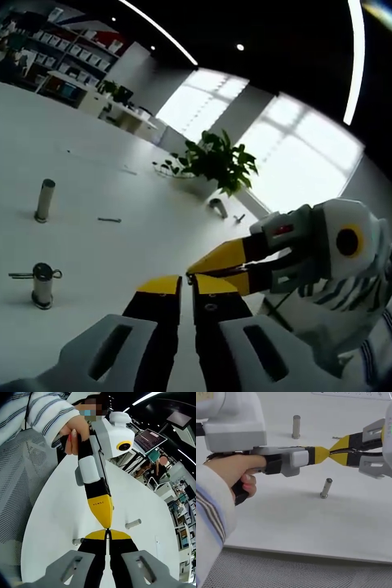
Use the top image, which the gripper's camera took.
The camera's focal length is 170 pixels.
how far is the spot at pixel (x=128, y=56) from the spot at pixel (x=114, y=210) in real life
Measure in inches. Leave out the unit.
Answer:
223
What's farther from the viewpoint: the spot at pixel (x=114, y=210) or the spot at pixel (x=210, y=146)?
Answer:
spot at pixel (x=210, y=146)
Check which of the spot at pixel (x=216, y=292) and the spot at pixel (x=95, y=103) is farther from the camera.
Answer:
spot at pixel (x=95, y=103)
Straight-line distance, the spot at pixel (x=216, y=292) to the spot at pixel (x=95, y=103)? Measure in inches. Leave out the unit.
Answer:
118
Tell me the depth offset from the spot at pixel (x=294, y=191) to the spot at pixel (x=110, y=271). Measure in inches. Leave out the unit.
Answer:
-76
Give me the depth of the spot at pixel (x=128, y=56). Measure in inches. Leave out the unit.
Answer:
143
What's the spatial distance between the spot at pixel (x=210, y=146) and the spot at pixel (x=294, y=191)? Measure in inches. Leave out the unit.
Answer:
70
